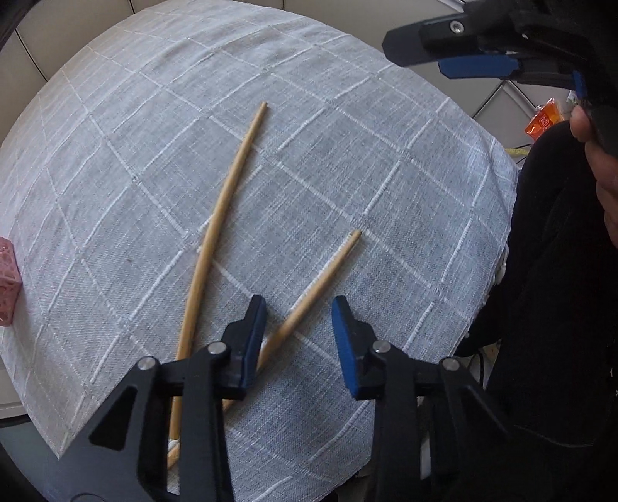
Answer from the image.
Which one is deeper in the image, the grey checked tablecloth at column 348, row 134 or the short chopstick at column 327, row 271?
Farther: the grey checked tablecloth

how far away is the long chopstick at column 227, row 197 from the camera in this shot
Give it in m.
I'd estimate 0.130m.

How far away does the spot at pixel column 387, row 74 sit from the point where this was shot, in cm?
The spot at pixel column 387, row 74 sits about 17.5cm away.

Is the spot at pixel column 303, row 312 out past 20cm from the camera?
No.

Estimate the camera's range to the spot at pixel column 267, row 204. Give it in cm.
Looks like 13.3cm.

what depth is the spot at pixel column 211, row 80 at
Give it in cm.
15.9cm from the camera.

